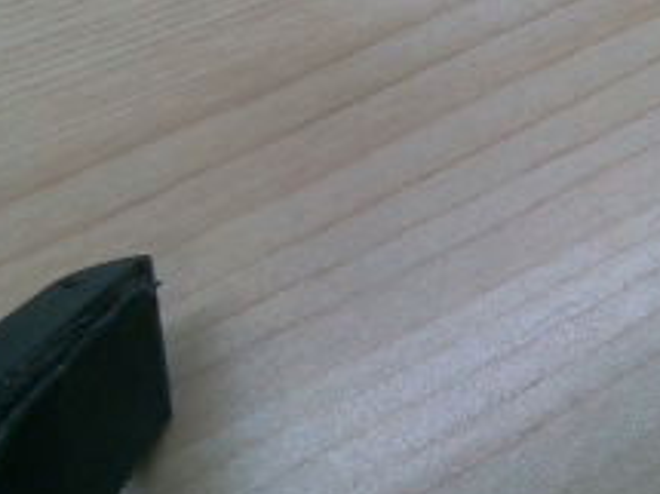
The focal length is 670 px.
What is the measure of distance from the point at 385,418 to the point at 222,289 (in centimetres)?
3.3

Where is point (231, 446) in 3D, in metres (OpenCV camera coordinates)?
(-0.014, 0.029, 0.099)

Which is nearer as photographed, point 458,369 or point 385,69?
point 458,369

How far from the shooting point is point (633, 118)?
4.46 inches

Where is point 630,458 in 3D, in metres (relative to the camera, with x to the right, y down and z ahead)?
(0.043, 0.030, 0.090)

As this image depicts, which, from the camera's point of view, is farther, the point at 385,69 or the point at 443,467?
the point at 385,69

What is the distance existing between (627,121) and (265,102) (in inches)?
2.59

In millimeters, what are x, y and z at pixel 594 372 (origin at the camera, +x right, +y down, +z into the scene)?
(39, 19, 95)

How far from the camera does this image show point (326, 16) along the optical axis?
132 mm

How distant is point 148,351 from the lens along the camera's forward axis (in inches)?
3.28

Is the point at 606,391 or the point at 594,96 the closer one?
the point at 606,391

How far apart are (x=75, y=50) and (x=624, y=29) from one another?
0.11m

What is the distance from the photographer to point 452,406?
0.10 metres

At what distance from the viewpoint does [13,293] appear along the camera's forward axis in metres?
0.11

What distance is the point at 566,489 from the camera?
8.9cm

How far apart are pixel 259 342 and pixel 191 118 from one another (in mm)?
45

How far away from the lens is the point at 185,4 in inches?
5.42

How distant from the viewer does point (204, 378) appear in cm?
10.4

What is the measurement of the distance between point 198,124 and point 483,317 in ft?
0.20

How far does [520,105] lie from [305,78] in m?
0.04

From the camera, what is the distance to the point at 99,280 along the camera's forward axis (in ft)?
0.26
